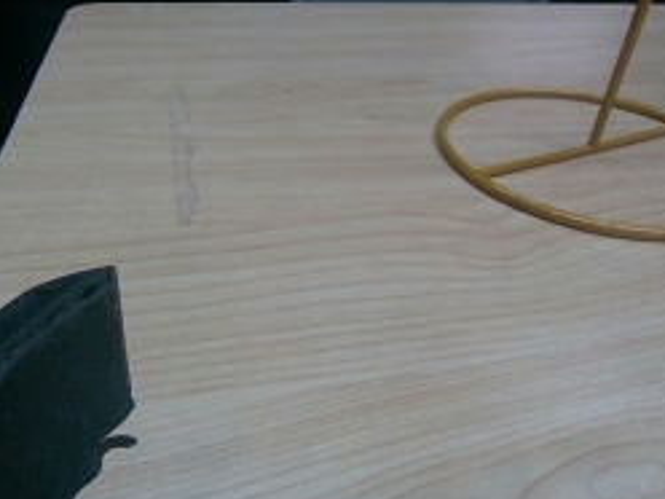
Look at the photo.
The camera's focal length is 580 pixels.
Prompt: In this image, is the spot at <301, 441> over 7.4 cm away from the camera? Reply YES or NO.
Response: YES.

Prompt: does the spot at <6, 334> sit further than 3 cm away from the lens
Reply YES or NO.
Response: YES.

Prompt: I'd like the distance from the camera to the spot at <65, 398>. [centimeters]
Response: Approximately 7.2 cm.

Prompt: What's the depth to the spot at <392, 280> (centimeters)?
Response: Approximately 20.6 cm.

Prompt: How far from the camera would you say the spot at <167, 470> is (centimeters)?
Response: Approximately 14.1 cm.

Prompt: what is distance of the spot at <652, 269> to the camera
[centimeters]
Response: Approximately 21.8 cm.

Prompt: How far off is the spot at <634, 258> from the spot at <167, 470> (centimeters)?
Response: Approximately 18.5 cm.

